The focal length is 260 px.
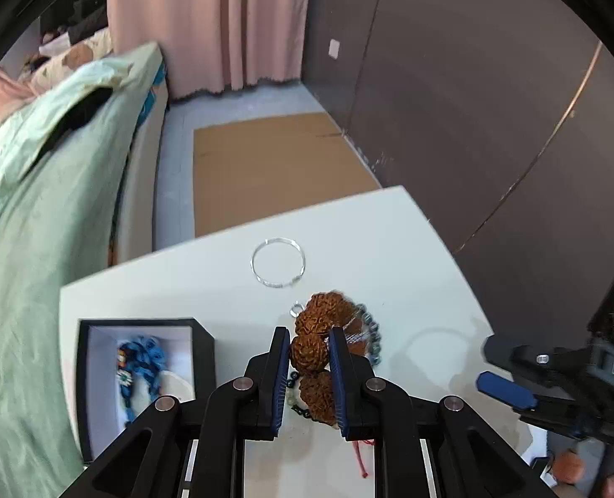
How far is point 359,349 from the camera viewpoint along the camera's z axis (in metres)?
0.16

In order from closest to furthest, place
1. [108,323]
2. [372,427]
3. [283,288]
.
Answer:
[372,427]
[108,323]
[283,288]

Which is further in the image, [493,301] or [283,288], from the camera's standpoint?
[493,301]

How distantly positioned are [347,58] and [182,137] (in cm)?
82.3

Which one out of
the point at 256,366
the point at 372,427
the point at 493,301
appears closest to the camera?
the point at 372,427

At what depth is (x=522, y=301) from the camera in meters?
0.43

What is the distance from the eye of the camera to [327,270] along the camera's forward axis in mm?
239

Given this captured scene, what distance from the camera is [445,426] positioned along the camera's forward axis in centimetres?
5.3

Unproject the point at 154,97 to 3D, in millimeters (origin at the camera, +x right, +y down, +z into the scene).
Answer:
(-600, -616, 761)

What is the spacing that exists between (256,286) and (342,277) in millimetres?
79

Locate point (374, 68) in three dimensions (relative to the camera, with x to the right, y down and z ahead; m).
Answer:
(0.241, -0.661, 0.743)

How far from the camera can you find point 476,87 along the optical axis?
417mm

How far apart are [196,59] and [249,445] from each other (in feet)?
5.06

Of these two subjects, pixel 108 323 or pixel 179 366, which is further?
pixel 179 366

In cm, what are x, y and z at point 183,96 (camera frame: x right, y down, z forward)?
(-70.8, -90.4, 118.5)

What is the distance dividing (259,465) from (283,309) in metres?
0.14

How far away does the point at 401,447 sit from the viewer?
46mm

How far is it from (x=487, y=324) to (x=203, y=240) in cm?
30.8

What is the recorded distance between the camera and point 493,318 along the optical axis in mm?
526

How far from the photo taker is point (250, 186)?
0.88 meters

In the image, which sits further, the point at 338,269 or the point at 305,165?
the point at 305,165

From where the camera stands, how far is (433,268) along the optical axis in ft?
0.81

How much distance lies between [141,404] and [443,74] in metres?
0.84
